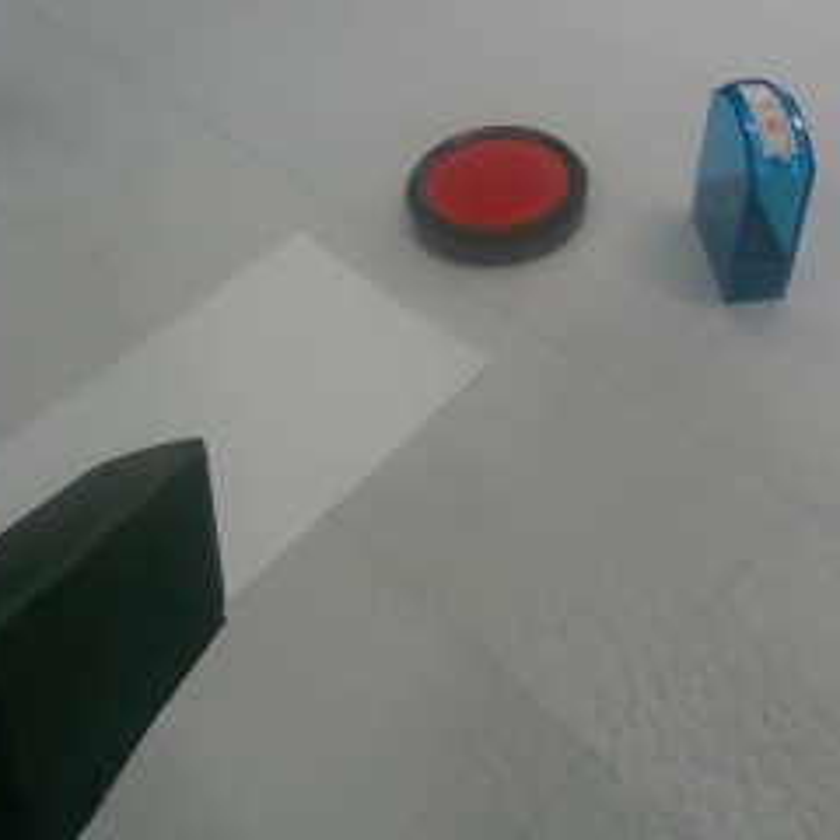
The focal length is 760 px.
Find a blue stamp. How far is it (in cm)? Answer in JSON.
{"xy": [754, 190], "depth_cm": 22.8}
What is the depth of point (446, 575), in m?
0.212
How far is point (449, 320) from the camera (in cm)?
26.7
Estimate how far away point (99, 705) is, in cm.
6.7
